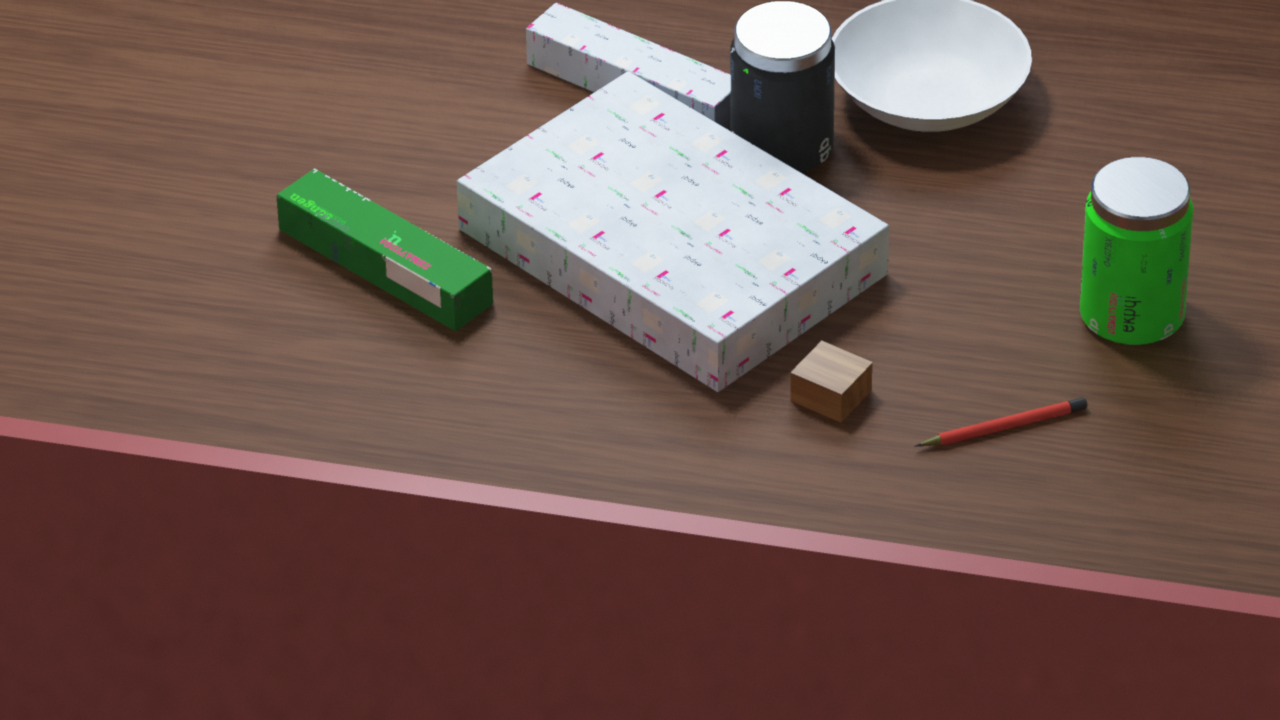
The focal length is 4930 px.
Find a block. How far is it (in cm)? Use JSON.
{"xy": [831, 381], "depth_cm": 373.7}
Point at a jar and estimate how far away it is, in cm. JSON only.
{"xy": [784, 83], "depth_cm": 390.1}
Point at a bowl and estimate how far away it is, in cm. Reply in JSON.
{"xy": [930, 62], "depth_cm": 407.1}
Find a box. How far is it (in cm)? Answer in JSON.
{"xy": [385, 249], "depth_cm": 384.8}
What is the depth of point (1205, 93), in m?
4.043
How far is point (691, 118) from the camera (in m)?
3.945
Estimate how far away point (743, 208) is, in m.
3.859
